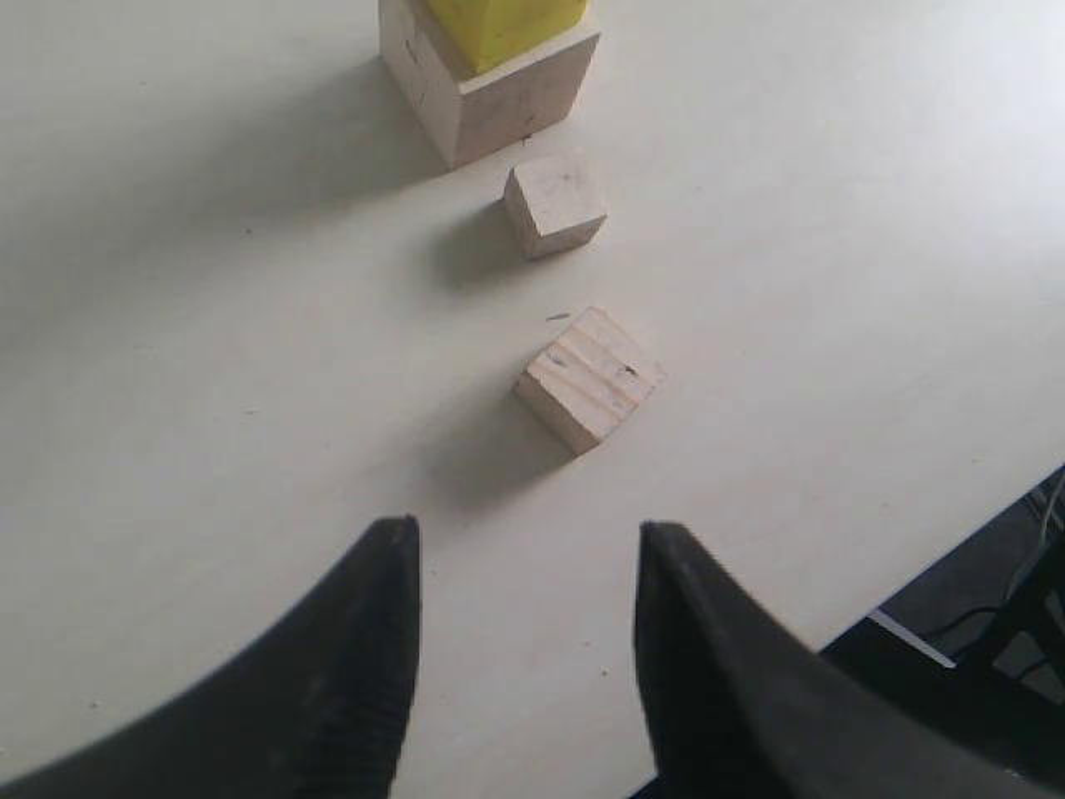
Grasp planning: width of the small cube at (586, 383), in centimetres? Approximately 6.1 cm.
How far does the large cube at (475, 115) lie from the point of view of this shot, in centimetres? Approximately 40.0 cm.
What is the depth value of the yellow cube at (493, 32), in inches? I'd say 13.9 in.
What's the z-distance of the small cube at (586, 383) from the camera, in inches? Estimated at 15.0 in.
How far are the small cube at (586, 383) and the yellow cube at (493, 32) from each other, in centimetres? Looks like 16.0 cm.
